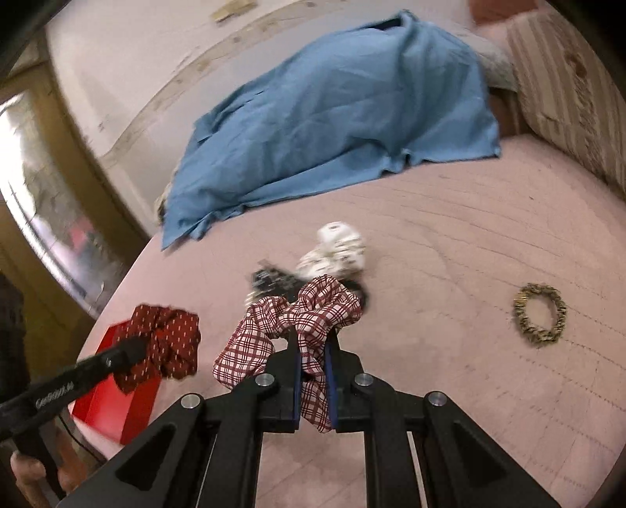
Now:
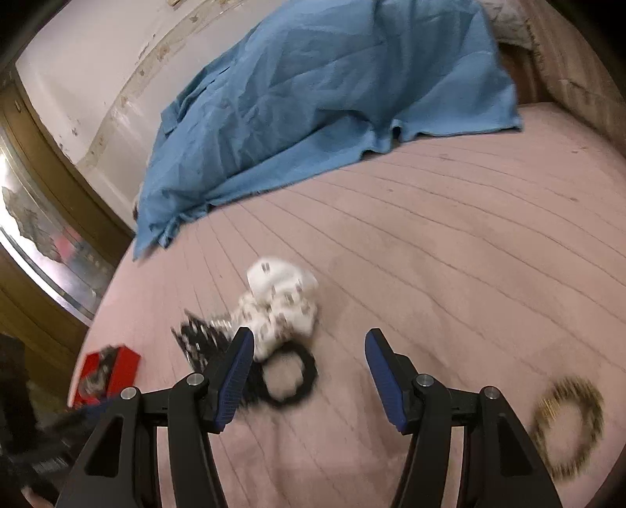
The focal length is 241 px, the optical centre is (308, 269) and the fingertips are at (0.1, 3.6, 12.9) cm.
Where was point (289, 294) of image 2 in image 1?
[351, 244]
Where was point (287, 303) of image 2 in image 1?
[350, 250]
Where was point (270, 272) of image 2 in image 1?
[336, 230]
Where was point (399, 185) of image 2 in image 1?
[409, 193]
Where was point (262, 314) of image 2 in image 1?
[327, 259]
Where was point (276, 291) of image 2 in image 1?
[341, 242]
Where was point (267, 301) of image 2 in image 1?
[330, 251]
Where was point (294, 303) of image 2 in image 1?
[354, 250]
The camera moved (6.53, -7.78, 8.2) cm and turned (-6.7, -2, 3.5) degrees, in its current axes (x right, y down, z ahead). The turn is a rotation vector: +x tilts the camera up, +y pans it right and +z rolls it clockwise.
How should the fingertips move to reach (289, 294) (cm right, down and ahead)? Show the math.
Match in image 1: (351, 244)
Lens distortion: small
Corrected for the turn = (351, 244) rotated by (6.7, 2, -3.5) degrees = (358, 212)
Parallax in y = 212 − 294 = -82 px
Pixels from centre = 212 − 269 = -57 px
Depth = (focal length × move down − pixels from centre × move ahead) / parallax = (241 × (-7.78) − (-57) × 8.2) / (-82) = (-1874.98 − (-467.4)) / (-82) = -1407.58 / (-82) = 17.2 cm
Right of the camera = (x − centre x) × depth / focal length = (289 − 308) × 17.2 / 241 = -1.4 cm
Down from the camera = (y − centre y) × depth / focal length = (294 − 269) × 17.2 / 241 = 1.8 cm
Offset = (right, down, depth) − fingertips = (-1.4, 1.8, 17.2) − (0.1, 3.6, 12.9) = (-1.5, -1.8, 4.3) cm
Is that point where the fingertips would close? no
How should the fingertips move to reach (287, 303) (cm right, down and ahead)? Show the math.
Match in image 1: (350, 250)
Lens distortion: small
Corrected for the turn = (350, 250) rotated by (6.7, 2, -3.5) degrees = (357, 218)
Parallax in y = 218 − 303 = -85 px
Pixels from centre = 218 − 269 = -51 px
Depth = (focal length × move down − pixels from centre × move ahead) / parallax = (241 × (-7.78) − (-51) × 8.2) / (-85) = (-1874.98 − (-418.2)) / (-85) = -1456.78 / (-85) = 17.1 cm
Right of the camera = (x − centre x) × depth / focal length = (287 − 308) × 17.1 / 241 = -1.5 cm
Down from the camera = (y − centre y) × depth / focal length = (303 − 269) × 17.1 / 241 = 2.4 cm
Offset = (right, down, depth) − fingertips = (-1.5, 2.4, 17.1) − (0.1, 3.6, 12.9) = (-1.6, -1.2, 4.2) cm
Is that point where the fingertips would close? no
